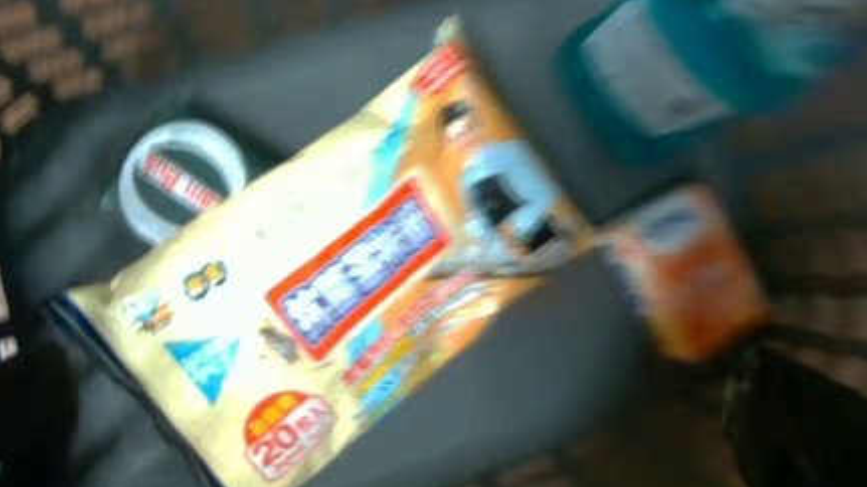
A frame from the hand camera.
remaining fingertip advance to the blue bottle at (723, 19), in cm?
15.8 centimeters
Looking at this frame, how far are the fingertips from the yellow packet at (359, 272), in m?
0.197 meters
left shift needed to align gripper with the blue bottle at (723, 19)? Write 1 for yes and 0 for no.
0
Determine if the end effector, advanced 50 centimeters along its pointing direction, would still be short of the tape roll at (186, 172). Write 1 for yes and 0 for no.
0
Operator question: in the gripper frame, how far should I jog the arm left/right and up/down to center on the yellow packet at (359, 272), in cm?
2.0 centimeters to the left; 10.4 centimeters down
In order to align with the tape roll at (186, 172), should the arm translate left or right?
Left
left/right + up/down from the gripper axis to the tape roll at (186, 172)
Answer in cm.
10.1 centimeters to the left; 6.9 centimeters down
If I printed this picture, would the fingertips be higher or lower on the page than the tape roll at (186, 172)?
Lower
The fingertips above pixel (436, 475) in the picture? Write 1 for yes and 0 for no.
1
